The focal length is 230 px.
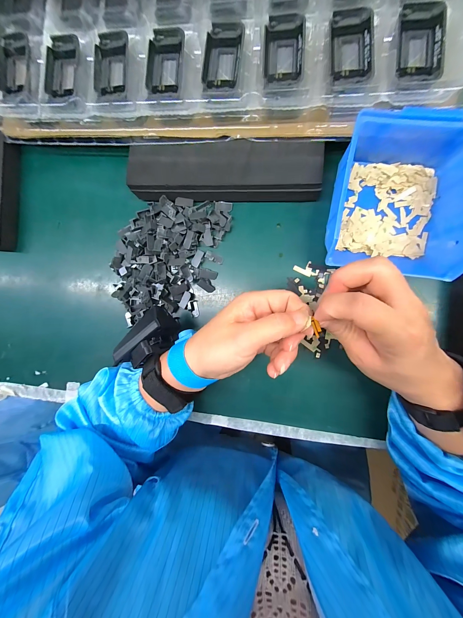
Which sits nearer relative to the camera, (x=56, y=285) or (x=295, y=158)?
(x=295, y=158)

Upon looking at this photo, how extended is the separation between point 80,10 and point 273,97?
0.732ft

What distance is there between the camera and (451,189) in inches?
9.02

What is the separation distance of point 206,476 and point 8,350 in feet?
1.04

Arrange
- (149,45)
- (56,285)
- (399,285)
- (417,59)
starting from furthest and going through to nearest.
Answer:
(56,285) → (149,45) → (417,59) → (399,285)

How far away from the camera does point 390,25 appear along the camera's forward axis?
20.1 cm

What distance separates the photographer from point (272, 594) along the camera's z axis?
0.16m

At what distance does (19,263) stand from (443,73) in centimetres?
51.1

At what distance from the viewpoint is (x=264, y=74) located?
21.4cm

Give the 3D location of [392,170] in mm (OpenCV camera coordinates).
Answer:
(175, -151, 246)

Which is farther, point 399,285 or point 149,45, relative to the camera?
point 149,45

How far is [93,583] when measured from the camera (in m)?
0.14

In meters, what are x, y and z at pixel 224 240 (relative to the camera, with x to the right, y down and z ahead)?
(-0.009, -0.086, 0.285)

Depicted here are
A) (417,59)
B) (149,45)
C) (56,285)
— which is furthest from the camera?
(56,285)

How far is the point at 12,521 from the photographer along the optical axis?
174 millimetres

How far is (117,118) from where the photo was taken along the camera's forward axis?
238 mm

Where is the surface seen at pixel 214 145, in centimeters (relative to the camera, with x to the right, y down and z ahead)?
(-1.9, -18.1, 25.0)

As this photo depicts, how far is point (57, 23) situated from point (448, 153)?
0.43 meters

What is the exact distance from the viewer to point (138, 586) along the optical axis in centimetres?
14.5

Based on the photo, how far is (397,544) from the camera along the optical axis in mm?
190

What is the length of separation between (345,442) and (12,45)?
587 millimetres

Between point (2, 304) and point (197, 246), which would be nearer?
point (197, 246)

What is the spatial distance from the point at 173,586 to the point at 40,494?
133 mm
